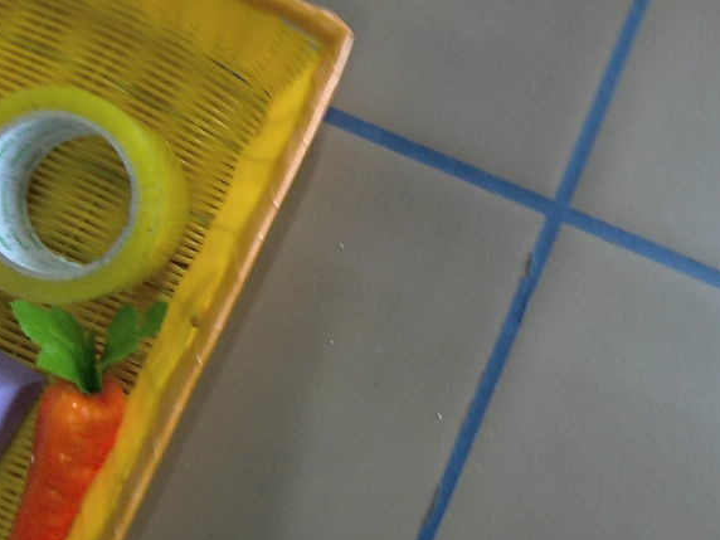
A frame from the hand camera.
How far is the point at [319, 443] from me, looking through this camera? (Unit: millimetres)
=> 347mm
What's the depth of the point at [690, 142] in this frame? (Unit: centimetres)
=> 34.8cm
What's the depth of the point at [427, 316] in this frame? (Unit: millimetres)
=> 347mm
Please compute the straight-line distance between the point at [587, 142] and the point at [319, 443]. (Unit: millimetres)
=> 241mm
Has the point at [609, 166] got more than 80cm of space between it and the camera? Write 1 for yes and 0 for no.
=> 0
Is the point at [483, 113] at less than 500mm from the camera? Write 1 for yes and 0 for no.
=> 1
